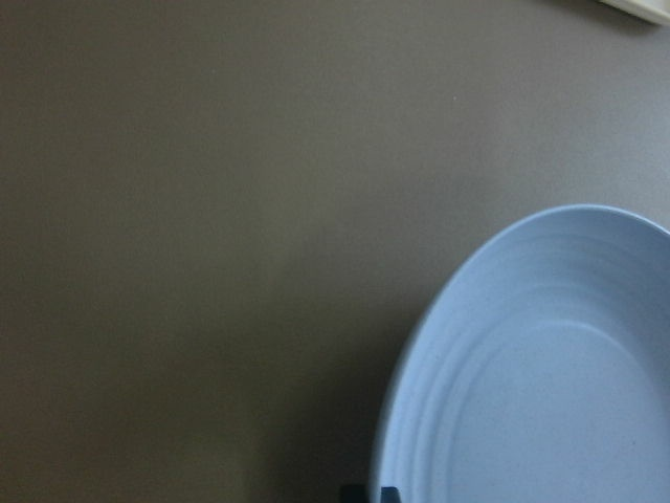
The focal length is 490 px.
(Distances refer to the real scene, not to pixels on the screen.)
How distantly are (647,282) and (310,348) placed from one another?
6.10 inches

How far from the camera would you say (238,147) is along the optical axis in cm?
20.6

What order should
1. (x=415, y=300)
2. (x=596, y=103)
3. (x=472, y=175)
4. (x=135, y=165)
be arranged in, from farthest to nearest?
(x=596, y=103)
(x=472, y=175)
(x=415, y=300)
(x=135, y=165)

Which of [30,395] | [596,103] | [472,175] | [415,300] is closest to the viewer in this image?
[30,395]

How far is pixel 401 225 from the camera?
224mm

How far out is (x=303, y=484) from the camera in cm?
18.9

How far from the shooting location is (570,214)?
19.8 cm

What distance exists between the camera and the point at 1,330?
0.546 ft

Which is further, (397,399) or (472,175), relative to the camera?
(472,175)

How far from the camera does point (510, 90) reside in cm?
26.1

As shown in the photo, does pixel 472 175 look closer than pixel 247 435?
No

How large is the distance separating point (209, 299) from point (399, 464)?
0.094 meters

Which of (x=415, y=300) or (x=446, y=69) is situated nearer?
(x=415, y=300)

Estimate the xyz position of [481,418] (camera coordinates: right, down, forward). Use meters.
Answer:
(0.059, 0.066, 0.196)

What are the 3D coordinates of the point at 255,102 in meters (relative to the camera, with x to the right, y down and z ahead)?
(-0.035, -0.066, 0.212)

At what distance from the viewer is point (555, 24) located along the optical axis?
28.1 cm

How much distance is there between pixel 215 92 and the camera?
20.7 centimetres

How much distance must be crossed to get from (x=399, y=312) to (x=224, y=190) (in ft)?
0.301

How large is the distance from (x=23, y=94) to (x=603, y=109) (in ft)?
0.954

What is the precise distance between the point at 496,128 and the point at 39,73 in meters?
0.209

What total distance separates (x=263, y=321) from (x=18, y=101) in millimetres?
124

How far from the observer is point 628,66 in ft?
0.970

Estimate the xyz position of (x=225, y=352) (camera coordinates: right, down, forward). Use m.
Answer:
(-0.043, 0.038, 0.189)
